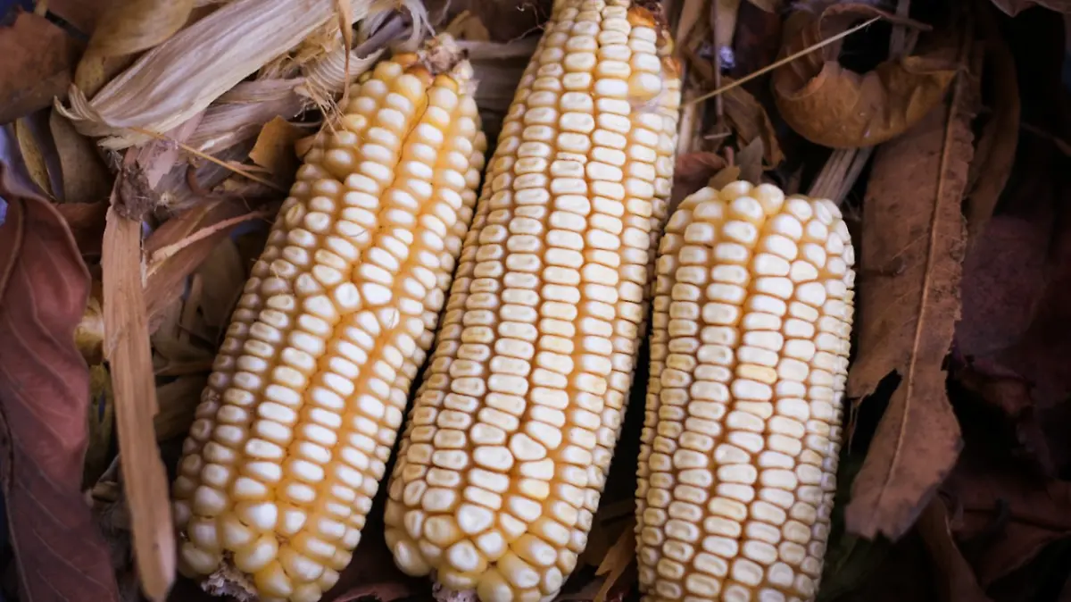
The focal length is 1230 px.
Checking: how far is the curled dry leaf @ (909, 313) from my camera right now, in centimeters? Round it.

29 centimetres

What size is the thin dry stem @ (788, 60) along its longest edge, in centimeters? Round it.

5 centimetres

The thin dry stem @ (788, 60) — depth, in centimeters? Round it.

31 centimetres

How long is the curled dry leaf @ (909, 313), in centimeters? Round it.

12 centimetres

